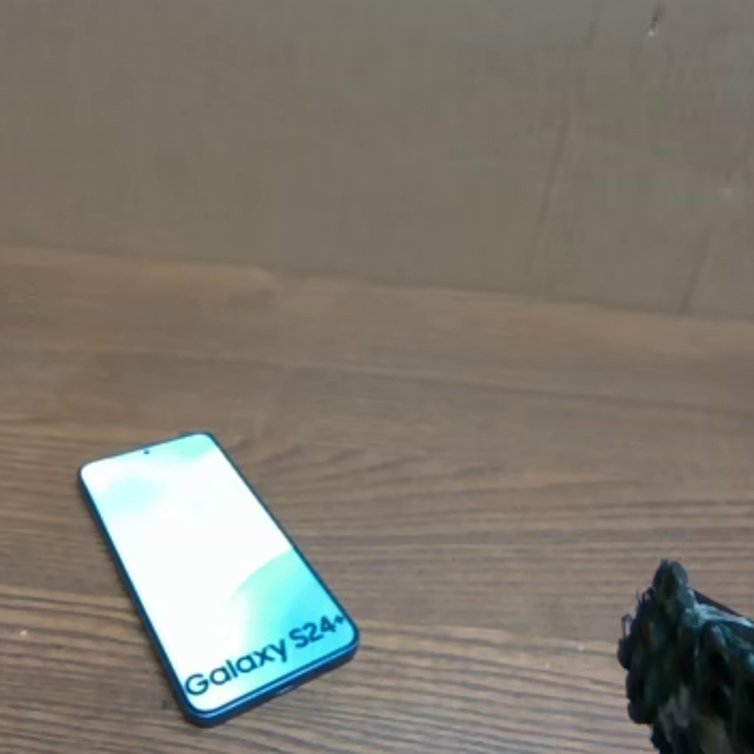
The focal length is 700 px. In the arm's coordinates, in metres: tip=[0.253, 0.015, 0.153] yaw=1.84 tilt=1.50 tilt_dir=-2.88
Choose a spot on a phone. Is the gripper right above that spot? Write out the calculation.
Phone: at (245, 617)
Where the gripper would land: below the picture
Error right in the picture: about -0.013 m
Error up in the picture: about 0.129 m
Picture right, in the arm's axes = (cos(yaw), sin(yaw)) = (cos(1.84), sin(1.84)) = (-0.266, 0.964)
Picture up, in the arm's axes = (-sin(yaw), cos(yaw)) = (-0.964, -0.266)
Move = error right * picture right + error up * picture up = -0.013 * (-0.266, 0.964) + 0.129 * (-0.964, -0.266) = (-0.121, -0.047) m
Goal = tip + move = (0.253, 0.015) + (-0.121, -0.047) = (0.132, -0.032) m
Length of the move = sqrt((-0.121)^2 + (-0.047)^2) = 0.130 m
Lined up (within 0.02 m)? 0.130 >= 0.02, so no
